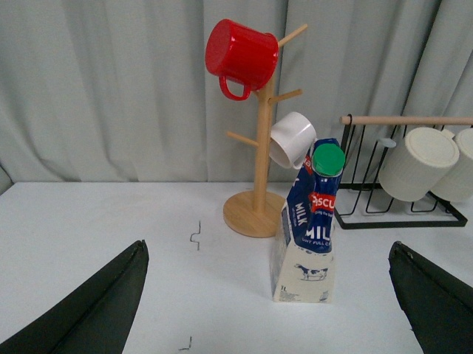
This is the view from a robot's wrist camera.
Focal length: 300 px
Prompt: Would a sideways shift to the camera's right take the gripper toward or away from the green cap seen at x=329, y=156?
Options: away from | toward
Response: toward

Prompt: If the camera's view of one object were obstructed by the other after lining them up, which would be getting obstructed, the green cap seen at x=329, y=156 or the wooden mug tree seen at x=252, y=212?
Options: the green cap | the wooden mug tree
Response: the wooden mug tree

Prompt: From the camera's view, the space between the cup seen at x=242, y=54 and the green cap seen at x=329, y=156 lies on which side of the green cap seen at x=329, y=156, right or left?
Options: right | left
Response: left

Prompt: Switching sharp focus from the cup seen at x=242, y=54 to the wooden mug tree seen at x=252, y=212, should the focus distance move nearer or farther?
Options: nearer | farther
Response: farther

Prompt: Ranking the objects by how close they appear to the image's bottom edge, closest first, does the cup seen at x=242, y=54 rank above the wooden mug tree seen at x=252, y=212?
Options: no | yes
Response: no

